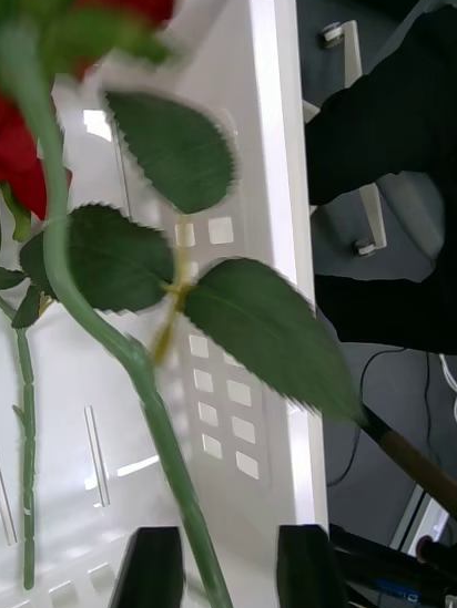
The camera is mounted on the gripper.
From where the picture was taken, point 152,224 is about 30.0 cm away.
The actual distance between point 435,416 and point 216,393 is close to 187.3 cm.
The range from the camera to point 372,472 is 165.5 cm.
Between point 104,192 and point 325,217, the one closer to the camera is point 104,192.
